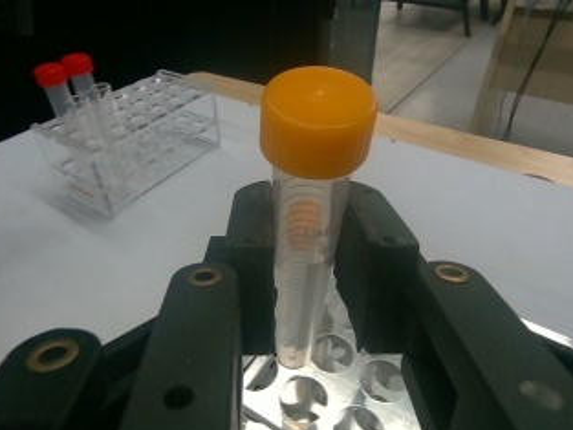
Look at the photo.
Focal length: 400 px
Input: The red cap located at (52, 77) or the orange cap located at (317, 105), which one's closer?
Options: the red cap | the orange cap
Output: the orange cap
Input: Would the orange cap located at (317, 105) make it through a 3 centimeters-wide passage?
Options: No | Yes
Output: Yes
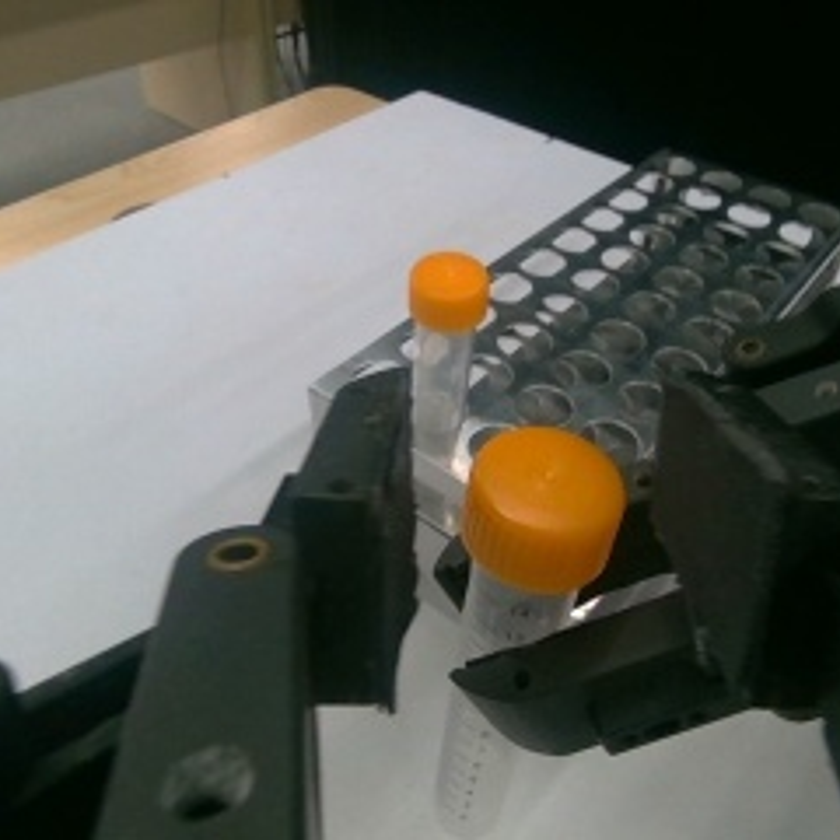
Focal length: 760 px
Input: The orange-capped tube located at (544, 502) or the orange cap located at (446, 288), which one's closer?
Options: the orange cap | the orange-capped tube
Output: the orange-capped tube
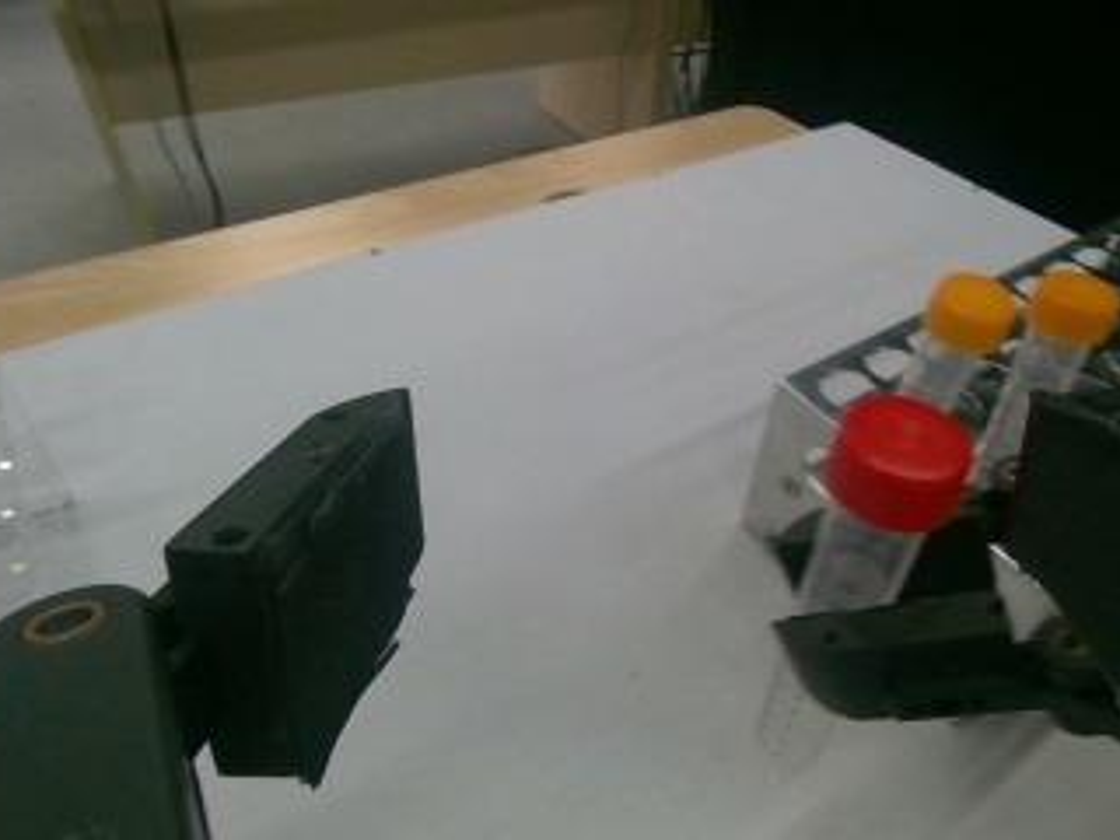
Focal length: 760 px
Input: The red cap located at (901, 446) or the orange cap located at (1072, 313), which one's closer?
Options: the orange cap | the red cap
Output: the red cap
